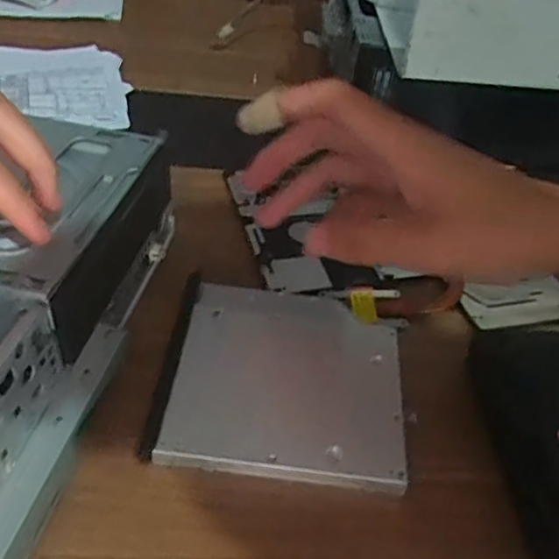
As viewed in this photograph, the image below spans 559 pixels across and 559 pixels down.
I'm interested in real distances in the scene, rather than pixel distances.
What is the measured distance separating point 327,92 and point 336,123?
0.016 m

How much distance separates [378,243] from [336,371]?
10.3 centimetres

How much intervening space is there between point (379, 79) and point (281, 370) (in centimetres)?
27.6

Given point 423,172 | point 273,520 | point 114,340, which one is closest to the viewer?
point 423,172

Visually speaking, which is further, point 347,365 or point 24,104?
point 24,104

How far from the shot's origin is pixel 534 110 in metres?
0.474

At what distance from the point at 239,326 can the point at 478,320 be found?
6.44 inches

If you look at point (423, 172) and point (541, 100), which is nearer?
point (423, 172)

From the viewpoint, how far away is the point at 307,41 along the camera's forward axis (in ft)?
2.001

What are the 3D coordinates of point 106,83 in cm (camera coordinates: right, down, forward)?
(-16.9, -19.1, 56.4)

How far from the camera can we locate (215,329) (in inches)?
13.65

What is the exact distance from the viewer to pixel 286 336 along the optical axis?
0.344 m

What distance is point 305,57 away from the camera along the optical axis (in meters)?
0.630

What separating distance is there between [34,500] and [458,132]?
44.4 centimetres

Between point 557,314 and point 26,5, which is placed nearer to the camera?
point 557,314

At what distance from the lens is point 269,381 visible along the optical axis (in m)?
0.332

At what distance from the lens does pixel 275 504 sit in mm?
278

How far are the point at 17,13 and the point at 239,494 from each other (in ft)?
2.368

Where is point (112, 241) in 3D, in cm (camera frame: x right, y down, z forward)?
(-8.9, -2.0, 31.0)

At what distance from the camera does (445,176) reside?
0.811ft

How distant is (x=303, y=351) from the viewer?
341 mm

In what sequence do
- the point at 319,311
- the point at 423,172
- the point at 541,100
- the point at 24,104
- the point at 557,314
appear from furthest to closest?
the point at 24,104, the point at 541,100, the point at 557,314, the point at 319,311, the point at 423,172

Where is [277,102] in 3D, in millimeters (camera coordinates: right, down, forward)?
(-1, -79, 259)
